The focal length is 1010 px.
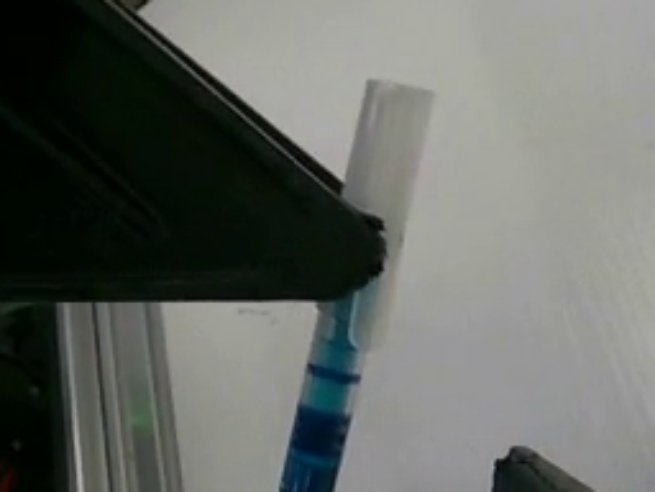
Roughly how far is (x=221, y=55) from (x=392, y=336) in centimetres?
23.7

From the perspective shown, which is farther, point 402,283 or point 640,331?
point 402,283

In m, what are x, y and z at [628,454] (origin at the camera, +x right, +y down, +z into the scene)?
(0.110, 0.077, 0.370)

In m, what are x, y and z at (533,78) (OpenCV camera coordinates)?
(0.091, -0.074, 0.460)

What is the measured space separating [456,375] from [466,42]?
165 millimetres

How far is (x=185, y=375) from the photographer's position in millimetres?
531

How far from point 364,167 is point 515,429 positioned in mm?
262

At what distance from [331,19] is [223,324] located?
6.94 inches

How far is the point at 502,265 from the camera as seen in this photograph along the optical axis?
1.426 ft

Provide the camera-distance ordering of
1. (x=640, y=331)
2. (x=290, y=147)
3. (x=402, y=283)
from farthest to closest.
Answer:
1. (x=402, y=283)
2. (x=640, y=331)
3. (x=290, y=147)

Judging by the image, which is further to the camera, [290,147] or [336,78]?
[336,78]

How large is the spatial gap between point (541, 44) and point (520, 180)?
0.07 metres

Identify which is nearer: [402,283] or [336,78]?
[402,283]

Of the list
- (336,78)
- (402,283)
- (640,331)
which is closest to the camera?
(640,331)

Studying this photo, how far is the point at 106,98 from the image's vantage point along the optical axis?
16.2cm

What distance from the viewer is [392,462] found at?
1.414 ft

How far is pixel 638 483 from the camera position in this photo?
1.195ft

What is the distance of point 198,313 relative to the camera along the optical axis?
1.778 ft

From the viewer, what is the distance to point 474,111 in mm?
475

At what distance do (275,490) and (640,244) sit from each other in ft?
0.65

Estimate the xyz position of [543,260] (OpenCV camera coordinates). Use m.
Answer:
(0.089, 0.006, 0.423)

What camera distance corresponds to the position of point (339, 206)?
16.0cm

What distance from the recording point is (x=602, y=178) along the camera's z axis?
421mm
